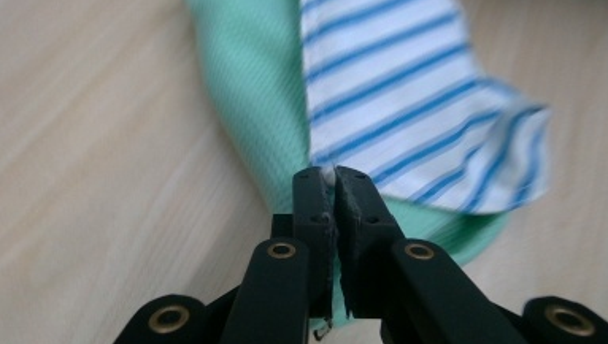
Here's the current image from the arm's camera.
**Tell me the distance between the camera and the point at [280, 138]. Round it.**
10 cm

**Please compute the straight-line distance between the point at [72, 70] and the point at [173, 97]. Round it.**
5 cm

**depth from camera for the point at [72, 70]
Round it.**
16 cm

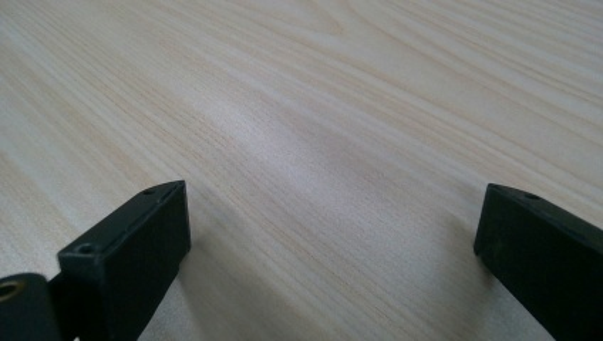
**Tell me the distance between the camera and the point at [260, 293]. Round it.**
9 cm

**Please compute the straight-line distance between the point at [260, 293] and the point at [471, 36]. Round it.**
14 cm

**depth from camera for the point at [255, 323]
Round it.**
9 cm

